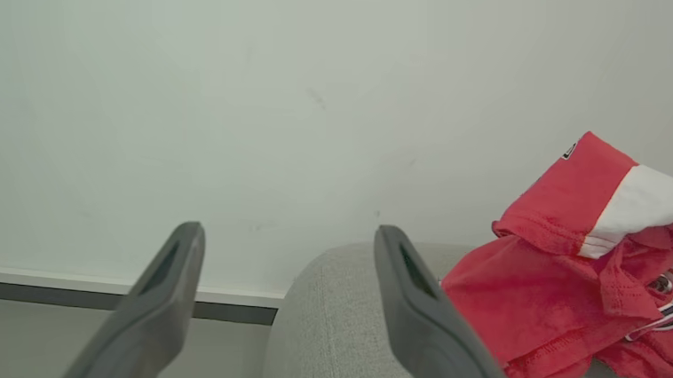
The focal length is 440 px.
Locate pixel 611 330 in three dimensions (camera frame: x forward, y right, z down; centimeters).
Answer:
(27.7, 17.1, 8.9)

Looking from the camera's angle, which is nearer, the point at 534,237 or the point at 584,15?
the point at 534,237

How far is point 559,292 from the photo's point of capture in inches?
11.36

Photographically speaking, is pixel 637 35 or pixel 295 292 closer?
pixel 295 292

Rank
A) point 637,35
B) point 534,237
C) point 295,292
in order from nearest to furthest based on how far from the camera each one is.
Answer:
point 534,237
point 295,292
point 637,35

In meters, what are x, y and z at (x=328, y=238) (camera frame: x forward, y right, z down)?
(0.737, -0.017, 0.085)

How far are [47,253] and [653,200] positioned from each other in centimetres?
82.4

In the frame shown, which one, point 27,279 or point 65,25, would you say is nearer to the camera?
point 65,25

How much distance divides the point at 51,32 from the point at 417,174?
576 millimetres

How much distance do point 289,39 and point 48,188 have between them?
0.454 meters

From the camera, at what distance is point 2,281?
2.300 feet

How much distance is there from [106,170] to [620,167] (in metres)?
0.655

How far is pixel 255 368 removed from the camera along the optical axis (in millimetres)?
700

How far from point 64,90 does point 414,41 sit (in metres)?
0.509

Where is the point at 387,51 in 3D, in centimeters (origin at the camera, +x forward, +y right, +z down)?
(62.3, 6.9, -19.4)

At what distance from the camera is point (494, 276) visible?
0.318 metres

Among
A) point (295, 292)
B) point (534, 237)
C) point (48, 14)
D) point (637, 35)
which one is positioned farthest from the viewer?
point (637, 35)

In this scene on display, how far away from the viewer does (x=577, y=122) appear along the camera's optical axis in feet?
2.276

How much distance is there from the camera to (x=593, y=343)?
0.276m

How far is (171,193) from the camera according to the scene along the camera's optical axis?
679mm

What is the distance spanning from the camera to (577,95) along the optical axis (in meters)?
0.676

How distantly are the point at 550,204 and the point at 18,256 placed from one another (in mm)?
816

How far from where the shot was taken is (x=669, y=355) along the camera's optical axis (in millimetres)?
271
